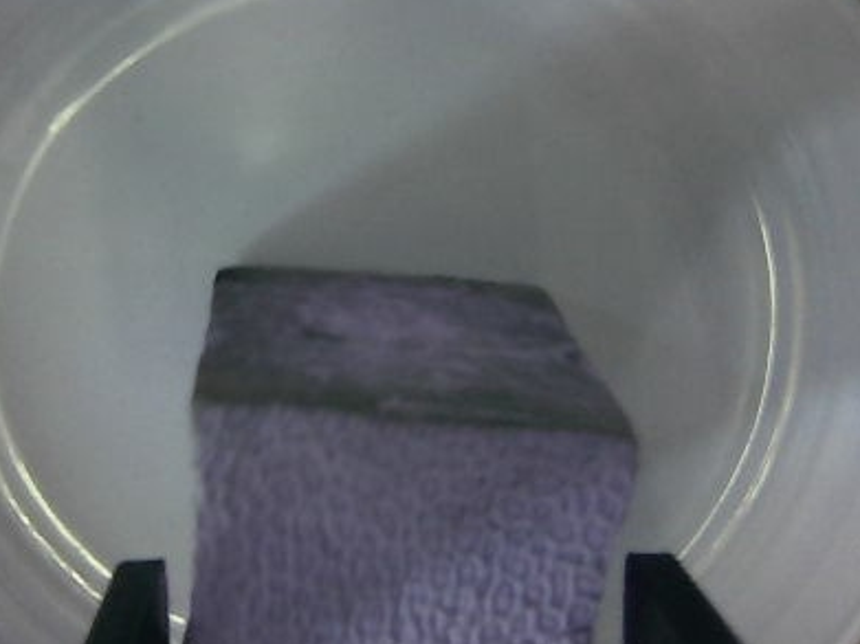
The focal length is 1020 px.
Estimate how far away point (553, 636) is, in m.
0.132
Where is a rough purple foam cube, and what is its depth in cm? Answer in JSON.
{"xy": [416, 449], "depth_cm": 12.7}
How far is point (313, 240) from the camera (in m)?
0.186
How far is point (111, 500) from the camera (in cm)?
20.2
